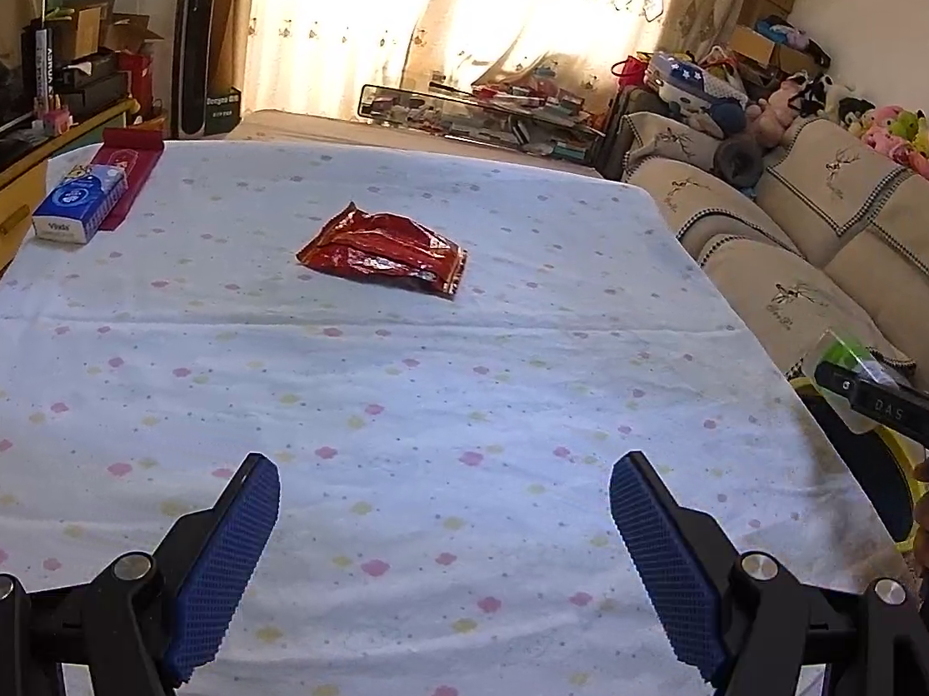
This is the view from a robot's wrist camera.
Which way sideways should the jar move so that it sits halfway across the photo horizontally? left
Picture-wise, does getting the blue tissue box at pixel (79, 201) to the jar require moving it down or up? down
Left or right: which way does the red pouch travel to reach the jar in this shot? right
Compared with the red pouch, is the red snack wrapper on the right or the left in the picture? right
